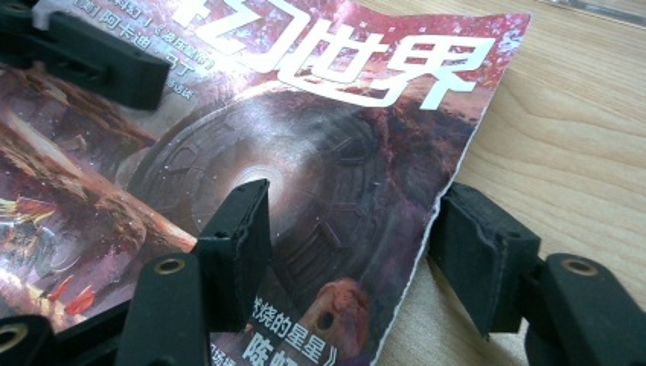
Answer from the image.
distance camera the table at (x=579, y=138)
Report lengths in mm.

120 millimeters from the camera.

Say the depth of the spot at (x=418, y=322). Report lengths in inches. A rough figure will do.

Depth: 4 inches.

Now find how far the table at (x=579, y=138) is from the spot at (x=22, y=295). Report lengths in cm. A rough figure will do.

approx 19 centimeters

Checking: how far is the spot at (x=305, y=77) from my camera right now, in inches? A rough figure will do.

6 inches, roughly.

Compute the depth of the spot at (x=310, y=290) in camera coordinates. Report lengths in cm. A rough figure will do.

Somewhere near 10 centimeters.

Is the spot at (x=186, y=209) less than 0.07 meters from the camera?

no

